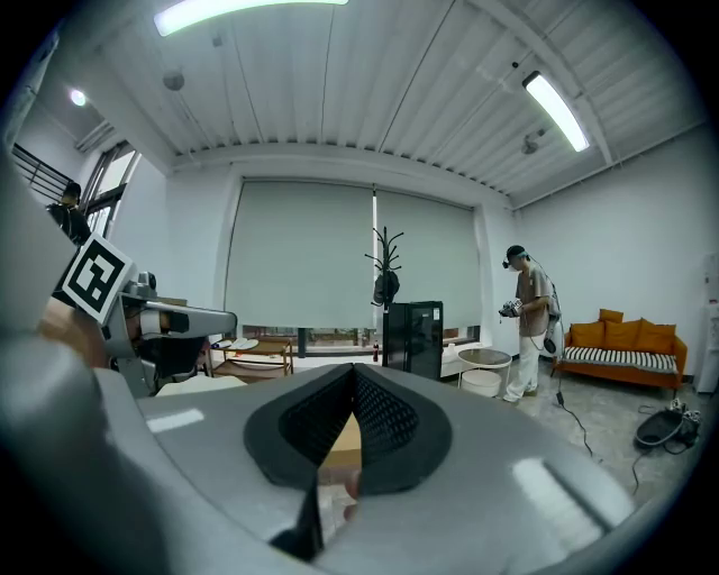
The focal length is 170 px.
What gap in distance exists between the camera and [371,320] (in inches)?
73.99

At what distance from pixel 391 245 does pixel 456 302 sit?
3.882 ft

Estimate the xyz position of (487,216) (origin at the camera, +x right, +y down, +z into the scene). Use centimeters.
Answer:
(200.8, -95.6, 213.7)

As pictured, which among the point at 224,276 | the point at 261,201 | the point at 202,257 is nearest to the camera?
the point at 202,257

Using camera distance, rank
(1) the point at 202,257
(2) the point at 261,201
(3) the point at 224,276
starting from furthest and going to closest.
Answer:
(2) the point at 261,201 → (3) the point at 224,276 → (1) the point at 202,257

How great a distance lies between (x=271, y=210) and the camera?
1.800 metres

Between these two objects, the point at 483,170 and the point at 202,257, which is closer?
the point at 202,257

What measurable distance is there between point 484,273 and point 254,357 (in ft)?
10.314

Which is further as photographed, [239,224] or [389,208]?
[389,208]

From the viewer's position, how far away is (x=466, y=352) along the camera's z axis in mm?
1660

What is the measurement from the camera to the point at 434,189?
208.0cm

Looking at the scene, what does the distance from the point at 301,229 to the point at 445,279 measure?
189.7cm

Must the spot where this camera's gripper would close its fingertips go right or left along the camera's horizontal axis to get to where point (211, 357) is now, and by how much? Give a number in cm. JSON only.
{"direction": "left", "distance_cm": 124.7}

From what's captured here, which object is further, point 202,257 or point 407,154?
point 407,154

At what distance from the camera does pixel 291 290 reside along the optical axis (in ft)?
5.763

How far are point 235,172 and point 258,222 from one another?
2.373 feet

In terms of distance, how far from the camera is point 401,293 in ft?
6.404

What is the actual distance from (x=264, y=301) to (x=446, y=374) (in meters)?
2.276

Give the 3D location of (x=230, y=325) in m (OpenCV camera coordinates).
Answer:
(-0.149, 0.056, 0.171)

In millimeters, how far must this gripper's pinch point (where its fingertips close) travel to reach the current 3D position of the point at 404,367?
1453

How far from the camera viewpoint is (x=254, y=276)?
1698mm

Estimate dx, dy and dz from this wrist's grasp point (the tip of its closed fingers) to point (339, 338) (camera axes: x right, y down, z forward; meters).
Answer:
(-0.181, 0.648, 1.800)

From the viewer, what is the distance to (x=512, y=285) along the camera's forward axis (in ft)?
6.804

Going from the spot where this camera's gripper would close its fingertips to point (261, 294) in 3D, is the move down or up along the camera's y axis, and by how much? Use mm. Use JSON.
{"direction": "down", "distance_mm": 124}

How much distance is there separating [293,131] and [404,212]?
1644mm

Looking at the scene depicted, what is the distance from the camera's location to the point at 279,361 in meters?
1.552

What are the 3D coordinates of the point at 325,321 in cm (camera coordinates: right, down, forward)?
(-33.3, 46.9, 178.7)
